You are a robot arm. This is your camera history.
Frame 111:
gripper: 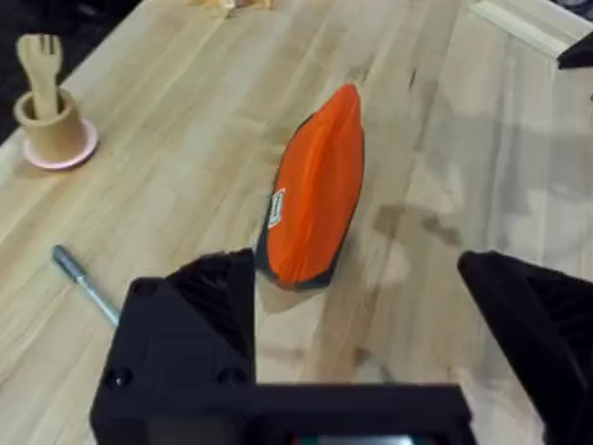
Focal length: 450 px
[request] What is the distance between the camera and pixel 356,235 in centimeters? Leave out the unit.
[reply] 47.4
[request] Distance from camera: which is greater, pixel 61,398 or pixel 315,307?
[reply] pixel 315,307
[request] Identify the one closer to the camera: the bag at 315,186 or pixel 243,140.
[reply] bag at 315,186
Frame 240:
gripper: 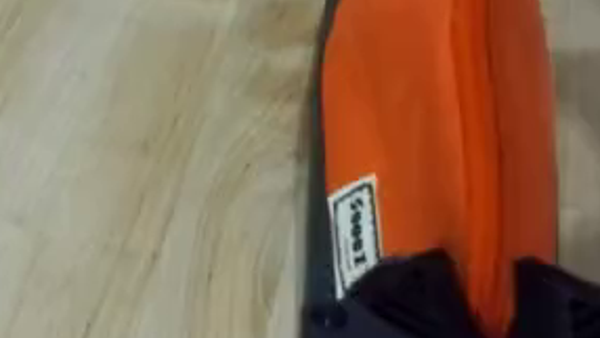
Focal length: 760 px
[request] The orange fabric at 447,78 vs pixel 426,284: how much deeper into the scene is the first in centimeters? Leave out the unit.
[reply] 4.9
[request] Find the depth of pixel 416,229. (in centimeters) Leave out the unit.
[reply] 19.8
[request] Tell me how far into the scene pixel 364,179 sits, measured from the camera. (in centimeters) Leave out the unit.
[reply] 21.8
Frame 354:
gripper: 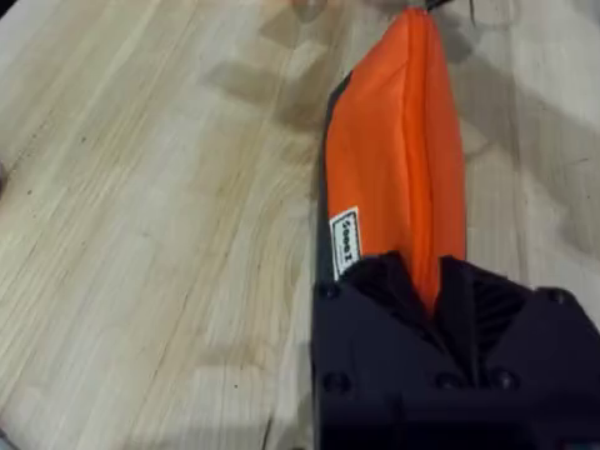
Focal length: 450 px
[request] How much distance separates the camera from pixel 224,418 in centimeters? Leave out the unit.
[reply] 23.3
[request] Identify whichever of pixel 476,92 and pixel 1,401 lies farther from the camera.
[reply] pixel 476,92
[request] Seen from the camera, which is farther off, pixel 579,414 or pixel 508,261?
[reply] pixel 508,261
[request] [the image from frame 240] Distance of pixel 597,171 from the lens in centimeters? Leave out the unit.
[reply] 30.6
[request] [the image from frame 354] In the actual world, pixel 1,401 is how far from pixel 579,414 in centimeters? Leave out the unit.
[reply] 26.4
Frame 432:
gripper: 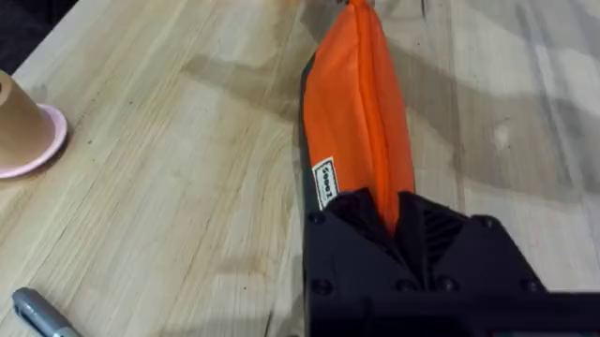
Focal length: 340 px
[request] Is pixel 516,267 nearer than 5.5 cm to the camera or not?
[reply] no
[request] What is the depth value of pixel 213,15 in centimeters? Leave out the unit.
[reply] 40.8
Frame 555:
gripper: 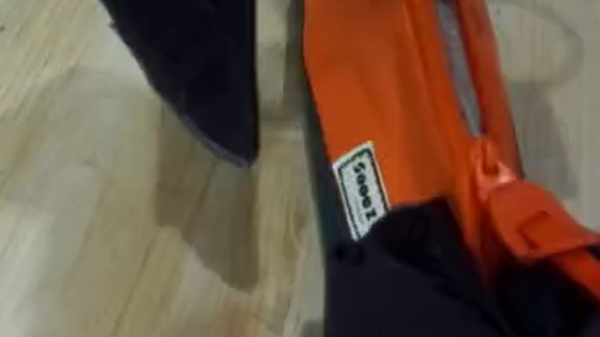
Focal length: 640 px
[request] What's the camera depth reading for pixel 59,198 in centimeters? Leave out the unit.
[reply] 28.2
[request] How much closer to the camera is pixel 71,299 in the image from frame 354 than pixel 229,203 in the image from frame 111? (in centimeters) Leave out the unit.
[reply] 21.1
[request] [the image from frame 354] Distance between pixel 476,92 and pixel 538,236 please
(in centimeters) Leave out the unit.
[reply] 13.4
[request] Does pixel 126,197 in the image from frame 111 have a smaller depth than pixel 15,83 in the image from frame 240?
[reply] no
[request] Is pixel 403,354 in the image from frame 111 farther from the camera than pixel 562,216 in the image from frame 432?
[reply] yes
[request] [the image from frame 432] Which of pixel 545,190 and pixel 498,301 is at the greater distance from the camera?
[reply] pixel 545,190
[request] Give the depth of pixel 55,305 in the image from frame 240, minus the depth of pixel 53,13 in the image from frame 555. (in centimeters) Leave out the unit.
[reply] -7.2
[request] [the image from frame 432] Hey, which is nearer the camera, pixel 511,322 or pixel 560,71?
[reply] pixel 511,322
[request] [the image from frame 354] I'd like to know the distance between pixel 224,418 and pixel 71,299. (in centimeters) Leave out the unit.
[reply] 11.7
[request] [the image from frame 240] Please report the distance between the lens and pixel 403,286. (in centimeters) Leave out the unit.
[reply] 15.3
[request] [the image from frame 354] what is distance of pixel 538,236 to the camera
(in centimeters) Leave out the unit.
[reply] 28.9
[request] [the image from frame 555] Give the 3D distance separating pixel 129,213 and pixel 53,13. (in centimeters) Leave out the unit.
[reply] 13.2
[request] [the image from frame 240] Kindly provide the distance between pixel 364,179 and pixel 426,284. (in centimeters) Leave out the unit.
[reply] 6.7
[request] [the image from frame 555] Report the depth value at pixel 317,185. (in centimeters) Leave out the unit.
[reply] 27.9
